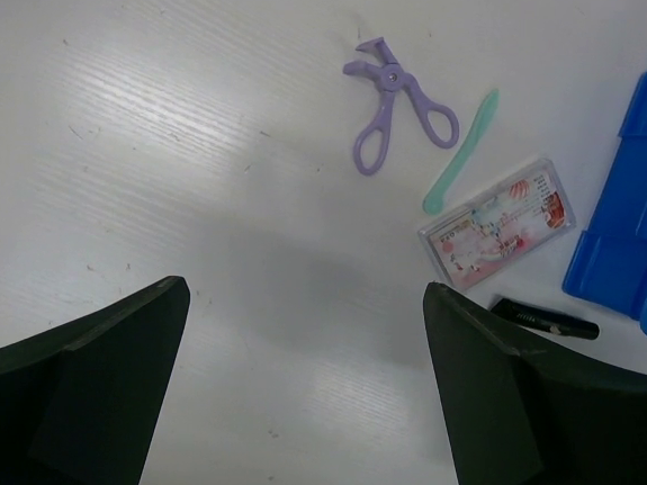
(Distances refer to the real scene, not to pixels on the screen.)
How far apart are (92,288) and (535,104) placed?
1.175 feet

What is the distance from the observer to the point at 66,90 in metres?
0.287

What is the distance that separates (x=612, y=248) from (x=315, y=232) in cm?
22.9

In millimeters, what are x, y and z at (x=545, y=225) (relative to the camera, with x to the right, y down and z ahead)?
(179, -14, 357)

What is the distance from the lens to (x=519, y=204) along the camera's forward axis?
35.2cm

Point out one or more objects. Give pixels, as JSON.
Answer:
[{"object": "clear pinkish flat case", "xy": [499, 222]}]

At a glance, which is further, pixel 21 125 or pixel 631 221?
pixel 631 221

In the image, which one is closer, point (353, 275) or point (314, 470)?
point (353, 275)

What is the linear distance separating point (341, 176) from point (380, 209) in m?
0.040

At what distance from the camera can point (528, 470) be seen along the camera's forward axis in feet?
0.250

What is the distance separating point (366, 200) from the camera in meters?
0.333

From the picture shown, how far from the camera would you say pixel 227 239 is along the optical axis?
0.322 m

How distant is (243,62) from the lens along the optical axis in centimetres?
30.1

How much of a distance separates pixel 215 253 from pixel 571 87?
302 mm

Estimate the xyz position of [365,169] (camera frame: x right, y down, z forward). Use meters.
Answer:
(0.031, -0.054, 0.327)

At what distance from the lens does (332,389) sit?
35.7 cm

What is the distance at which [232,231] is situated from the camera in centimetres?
32.1

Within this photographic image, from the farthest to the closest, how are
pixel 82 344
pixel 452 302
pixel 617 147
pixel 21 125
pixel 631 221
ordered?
pixel 617 147 → pixel 631 221 → pixel 21 125 → pixel 452 302 → pixel 82 344
